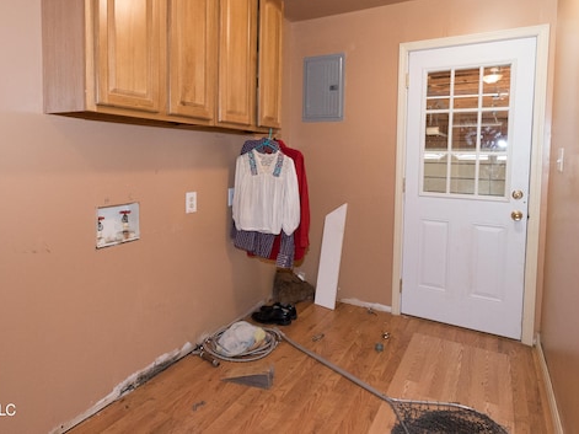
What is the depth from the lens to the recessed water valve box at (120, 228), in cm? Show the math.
Edges: (117, 205), (117, 245)
Actual size across the line of sight: about 21.3 cm
Size in the image = 245 - 205 = 40 px
Focal length: about 360 px
Depth = focal length * actual size / size in the image = 360 * 21.3 / 40 = 191.7 cm
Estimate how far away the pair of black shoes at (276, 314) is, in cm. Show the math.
Edges: (252, 313), (297, 317)
Actual size across the line of sight: about 35.3 cm
Size in the image = sqrt((297 - 252)^2 + (317 - 313)^2) = 45 px
Depth = focal length * actual size / size in the image = 360 * 35.3 / 45 = 282.4 cm
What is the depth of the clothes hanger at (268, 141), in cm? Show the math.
Edges: (268, 128), (268, 153)
Actual size across the line of sight: about 18.6 cm
Size in the image = 153 - 128 = 25 px
Depth = focal length * actual size / size in the image = 360 * 18.6 / 25 = 267.8 cm
